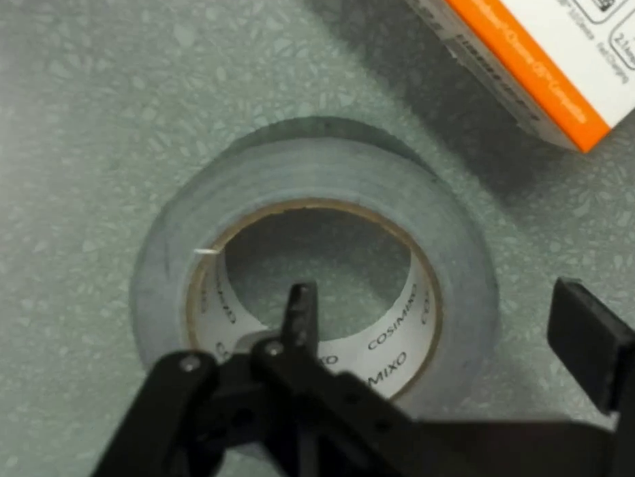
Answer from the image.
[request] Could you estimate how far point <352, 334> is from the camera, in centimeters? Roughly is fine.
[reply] That's 22 centimeters.
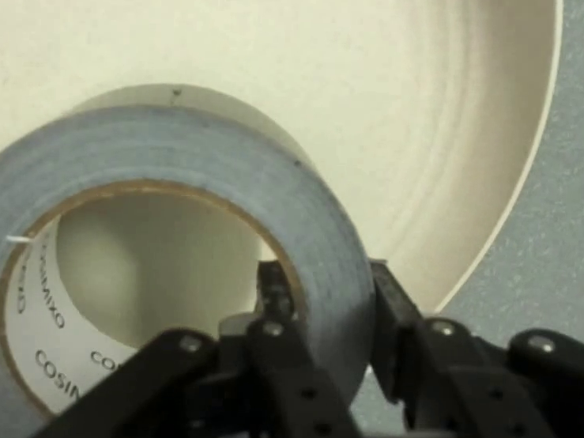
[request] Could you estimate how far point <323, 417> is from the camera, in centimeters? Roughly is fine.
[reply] That's 9 centimeters.
